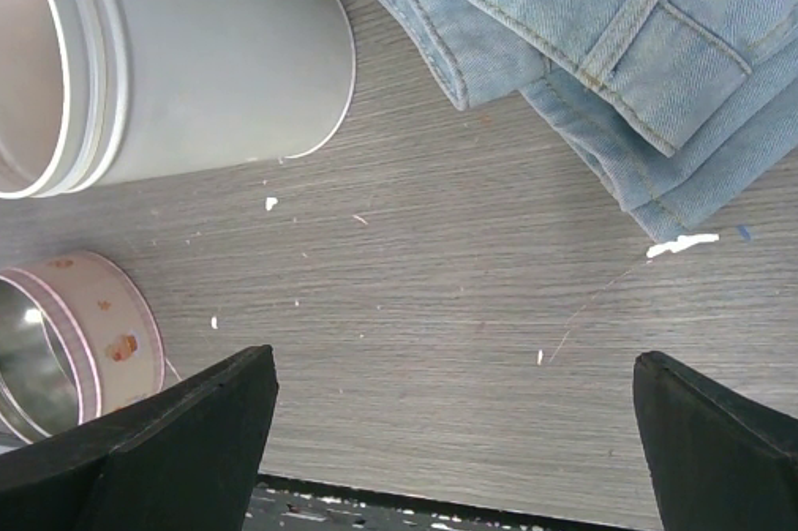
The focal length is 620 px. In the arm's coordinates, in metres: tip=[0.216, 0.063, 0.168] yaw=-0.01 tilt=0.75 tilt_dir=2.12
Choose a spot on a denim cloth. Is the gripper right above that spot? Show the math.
Denim cloth: pixel (685, 35)
Going straight down, the gripper lands at: (608, 246)
Gap right in the picture ≈ 0.032 m
Gap up in the picture ≈ 0.086 m
Picture right, in the arm's axes = (cos(yaw), sin(yaw)) = (cos(-0.01), sin(-0.01)) = (1.000, -0.010)
Picture up, in the arm's axes = (-sin(yaw), cos(yaw)) = (0.010, 1.000)
Move = gap right × picture right + gap up × picture up = 0.032 × (1.000, -0.010) + 0.086 × (0.010, 1.000) = (0.033, 0.086) m
New position = tip + move = (0.216, 0.063) + (0.033, 0.086) = (0.249, 0.149) m
Distance to move = √(0.033² + 0.086²) = 0.092 m
Lined up (within 0.02 m)? 0.092 ≥ 0.02, so no
